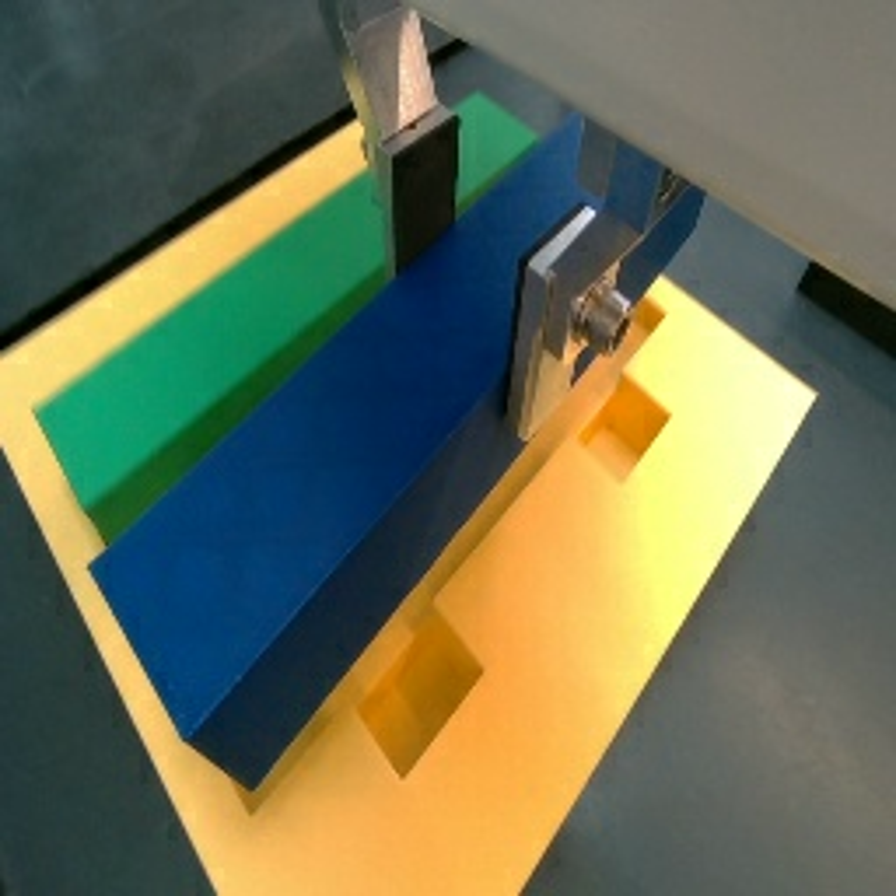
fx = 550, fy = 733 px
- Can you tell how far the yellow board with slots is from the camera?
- roughly 15.3 centimeters
